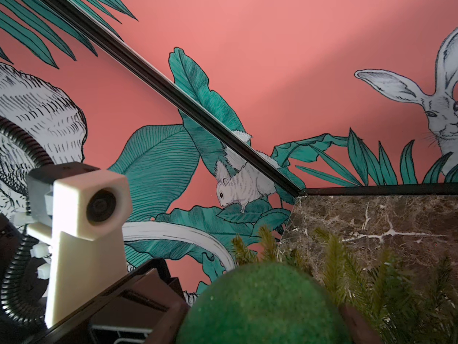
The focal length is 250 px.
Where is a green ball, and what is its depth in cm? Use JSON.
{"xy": [263, 334], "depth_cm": 6.6}
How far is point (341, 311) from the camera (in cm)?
9.1
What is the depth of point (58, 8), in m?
0.58
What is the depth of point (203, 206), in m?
0.74
